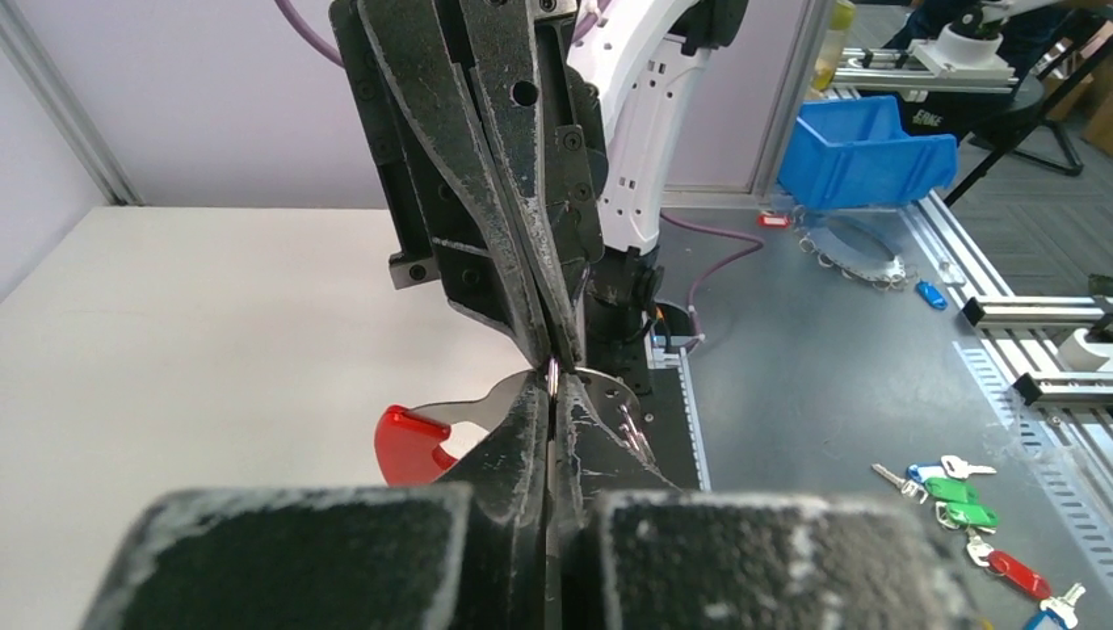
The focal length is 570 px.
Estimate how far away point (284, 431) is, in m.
0.596
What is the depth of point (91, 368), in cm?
64.8
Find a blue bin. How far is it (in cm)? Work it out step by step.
Pixel: (856, 163)
Opposite edges: (785, 158), (956, 145)
Size in the image = √((956 - 785)² + (158 - 145)²) = 171 px
Actual size ≈ 24.0 cm
Depth = focal length · actual size / size in the image = 570 · 24.0 / 171 = 80.0 cm
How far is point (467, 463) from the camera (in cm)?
8.8
